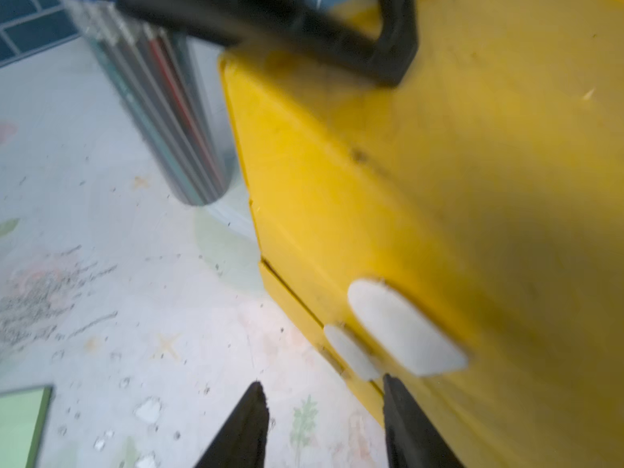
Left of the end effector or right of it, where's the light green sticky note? Left
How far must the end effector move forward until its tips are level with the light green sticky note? 0.056 m
